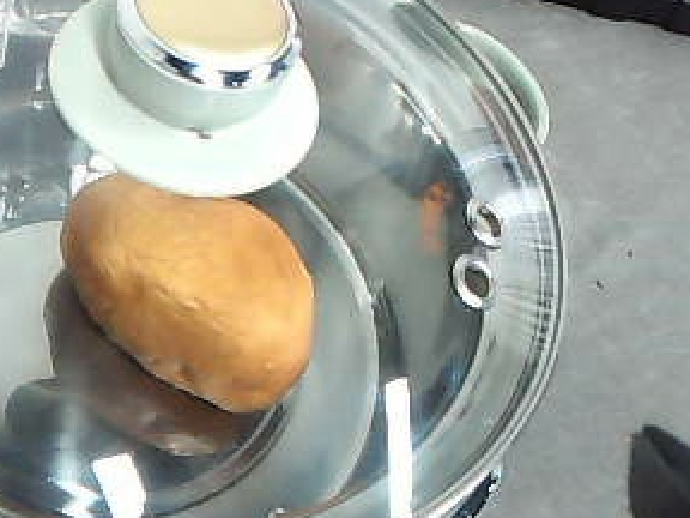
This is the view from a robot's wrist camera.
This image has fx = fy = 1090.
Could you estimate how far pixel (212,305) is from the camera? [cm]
33.5
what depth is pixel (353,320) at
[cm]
41.1
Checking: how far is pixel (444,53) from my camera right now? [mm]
372
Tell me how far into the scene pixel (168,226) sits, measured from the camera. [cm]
33.7
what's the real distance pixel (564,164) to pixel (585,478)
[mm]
178
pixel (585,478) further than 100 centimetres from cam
no
